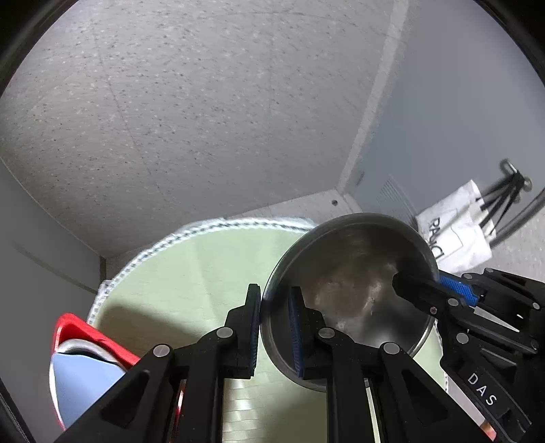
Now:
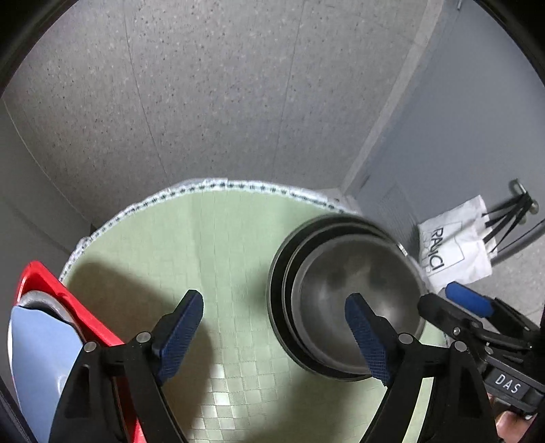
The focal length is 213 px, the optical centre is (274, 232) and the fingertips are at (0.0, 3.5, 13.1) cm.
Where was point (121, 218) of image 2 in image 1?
[136, 264]
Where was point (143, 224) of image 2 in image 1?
[157, 268]
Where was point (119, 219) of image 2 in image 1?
[134, 265]
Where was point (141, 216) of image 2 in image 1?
[154, 261]
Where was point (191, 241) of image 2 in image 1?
[201, 279]
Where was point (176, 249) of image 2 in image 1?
[189, 287]
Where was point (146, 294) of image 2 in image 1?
[170, 328]
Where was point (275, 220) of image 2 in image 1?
[270, 251]
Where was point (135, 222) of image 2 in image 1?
[149, 267]
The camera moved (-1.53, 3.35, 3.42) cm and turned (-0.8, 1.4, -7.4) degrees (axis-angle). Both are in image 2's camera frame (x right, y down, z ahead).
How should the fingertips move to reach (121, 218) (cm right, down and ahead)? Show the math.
Match in image 1: (136, 264)
Lens distortion: too large to triangulate
Depth by eye ≈ 22.2 cm
Right of the camera ≈ -19.8 cm
Down from the camera ≈ -1.8 cm
Offset = (right, down, depth) - fingertips = (-19.8, -1.8, 22.2) - (0.0, 3.5, 13.1) = (-19.8, -5.3, 9.1) cm
Would the fingertips close on that exact spot? no
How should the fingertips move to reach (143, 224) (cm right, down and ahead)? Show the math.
Match in image 1: (157, 268)
Lens distortion: too large to triangulate
Depth by eye ≈ 22.9 cm
Right of the camera ≈ -16.3 cm
Down from the camera ≈ -1.1 cm
Offset = (right, down, depth) - fingertips = (-16.3, -1.1, 22.9) - (0.0, 3.5, 13.1) = (-16.3, -4.6, 9.8) cm
Would the fingertips close on that exact spot? no
